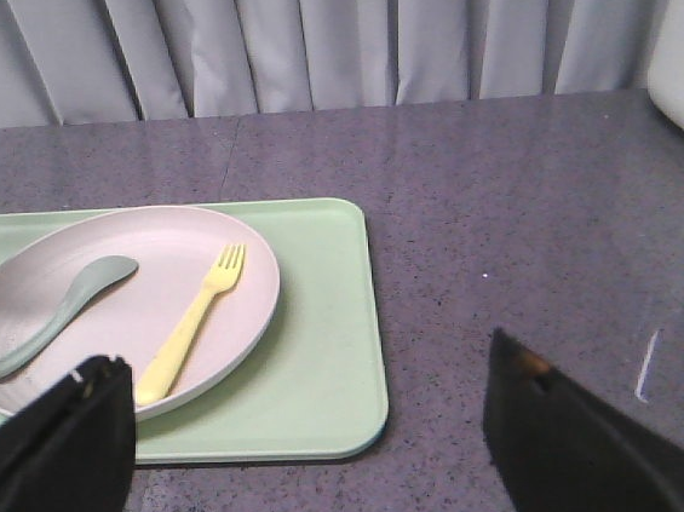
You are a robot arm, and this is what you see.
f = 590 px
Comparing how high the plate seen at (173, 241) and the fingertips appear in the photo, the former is higher.
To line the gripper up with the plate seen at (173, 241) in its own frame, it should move 108 mm left and 118 mm down.
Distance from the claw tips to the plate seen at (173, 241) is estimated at 411 mm.
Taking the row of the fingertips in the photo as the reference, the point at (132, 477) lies below it.
